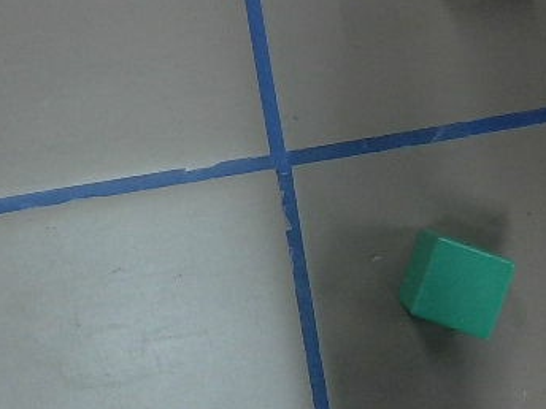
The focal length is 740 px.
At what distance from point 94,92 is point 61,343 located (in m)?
0.167

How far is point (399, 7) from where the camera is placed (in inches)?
18.56

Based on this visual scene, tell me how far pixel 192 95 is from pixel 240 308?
0.469 feet

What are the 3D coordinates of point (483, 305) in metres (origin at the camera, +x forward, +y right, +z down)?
(0.436, 0.123, 0.059)

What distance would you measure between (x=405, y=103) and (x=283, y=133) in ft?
0.266

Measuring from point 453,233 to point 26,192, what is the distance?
11.04 inches

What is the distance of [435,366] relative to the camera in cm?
49.2

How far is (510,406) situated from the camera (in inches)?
19.47

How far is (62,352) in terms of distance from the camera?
0.488 m

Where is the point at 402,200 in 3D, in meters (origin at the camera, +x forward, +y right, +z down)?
(0.482, 0.084, -0.003)

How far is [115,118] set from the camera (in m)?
0.475

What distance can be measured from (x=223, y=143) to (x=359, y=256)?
11.6 centimetres

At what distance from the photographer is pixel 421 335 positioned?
0.490 meters

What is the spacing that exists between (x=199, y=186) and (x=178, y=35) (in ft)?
0.323

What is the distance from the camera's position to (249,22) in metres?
0.471

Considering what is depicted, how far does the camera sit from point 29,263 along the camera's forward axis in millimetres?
482

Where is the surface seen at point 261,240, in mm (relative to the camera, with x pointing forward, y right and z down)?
(483, -8, 23)

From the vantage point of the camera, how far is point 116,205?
1.574 ft
